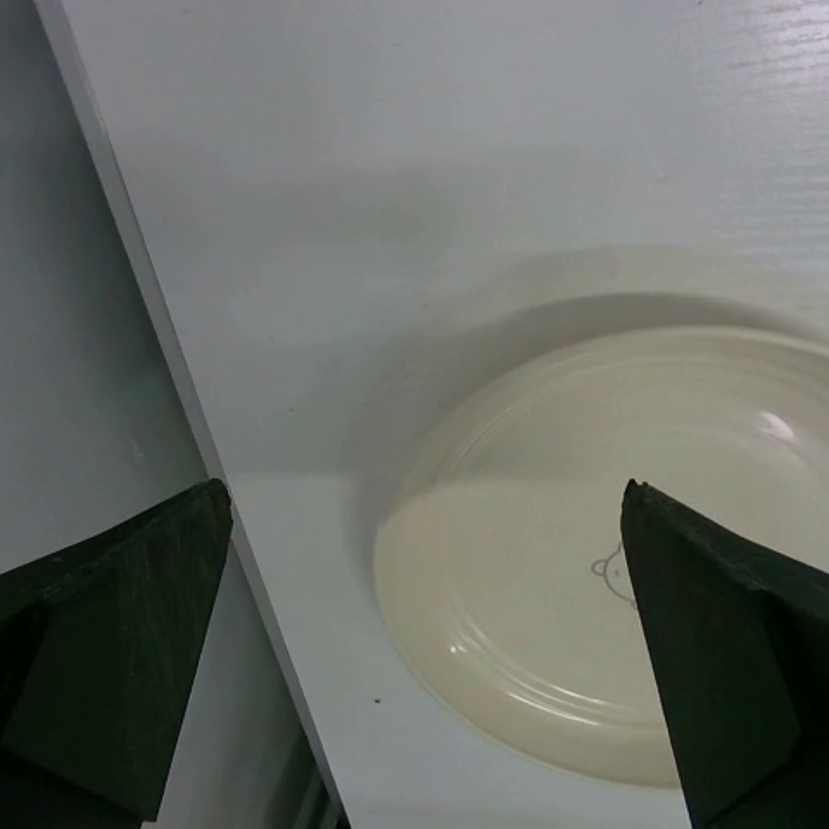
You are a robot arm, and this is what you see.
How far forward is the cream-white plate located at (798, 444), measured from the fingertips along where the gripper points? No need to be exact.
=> 5 cm.
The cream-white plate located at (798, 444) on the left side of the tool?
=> No.
